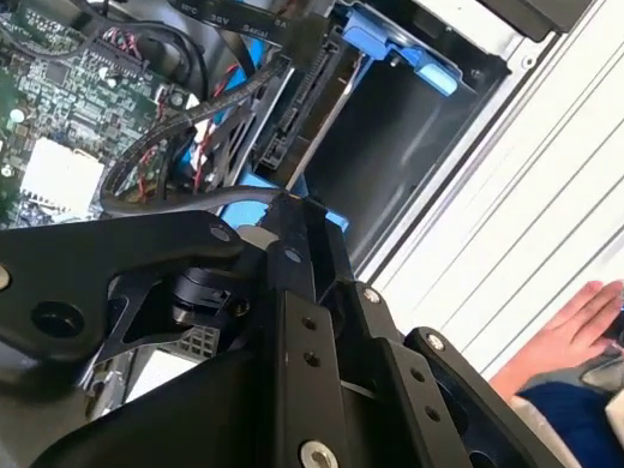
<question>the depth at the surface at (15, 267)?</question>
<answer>Roughly 0.072 meters.</answer>
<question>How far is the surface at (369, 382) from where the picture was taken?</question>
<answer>The camera is 0.096 meters from the surface at (369, 382).</answer>
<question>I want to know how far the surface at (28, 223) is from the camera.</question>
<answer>The surface at (28, 223) sits about 0.333 meters away.</answer>
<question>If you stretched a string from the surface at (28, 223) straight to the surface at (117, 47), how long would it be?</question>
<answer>0.146 meters or so.</answer>
